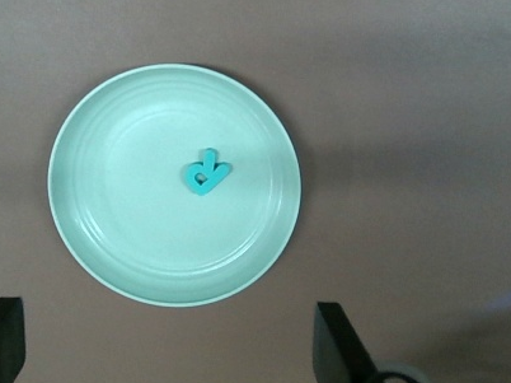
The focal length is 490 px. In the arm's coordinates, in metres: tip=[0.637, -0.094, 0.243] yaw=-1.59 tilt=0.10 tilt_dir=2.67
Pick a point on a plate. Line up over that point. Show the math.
Plate: at (176, 182)
Spot straight below the gripper: (200, 165)
Error right in the image ≈ -0.021 m
Error up in the image ≈ -0.015 m
Image right, in the arm's axes = (cos(yaw), sin(yaw)) = (cos(-1.59), sin(-1.59)) = (-0.019, -1.000)
Image up, in the arm's axes = (-sin(yaw), cos(yaw)) = (1.000, -0.019)
Move = error right * image right + error up * image up = -0.021 * (-0.019, -1.000) + (-0.015) * (1.000, -0.019) = (-0.015, 0.021) m
Goal = tip + move = (0.637, -0.094) + (-0.015, 0.021) = (0.622, -0.073) m
Distance to move = sqrt((-0.015)^2 + 0.021^2) = 0.026 m
Already lined up (within 0.02 m)? 0.026 >= 0.02, so no
